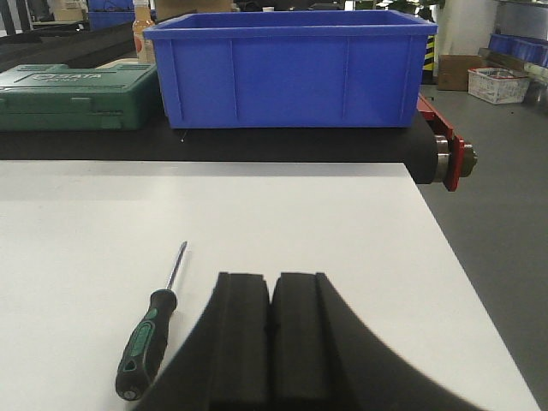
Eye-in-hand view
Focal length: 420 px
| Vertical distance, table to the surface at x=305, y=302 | 21.4 centimeters. |
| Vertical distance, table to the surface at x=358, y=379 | 22.2 centimeters. |
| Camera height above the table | 28.1 centimeters. |
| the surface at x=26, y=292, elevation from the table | 0.0 centimeters. |
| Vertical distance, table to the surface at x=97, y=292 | 0.0 centimeters. |
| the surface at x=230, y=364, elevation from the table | 21.7 centimeters. |
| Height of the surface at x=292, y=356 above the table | 21.5 centimeters. |
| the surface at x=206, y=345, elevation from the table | 21.7 centimeters. |
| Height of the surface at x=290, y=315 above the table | 21.4 centimeters. |
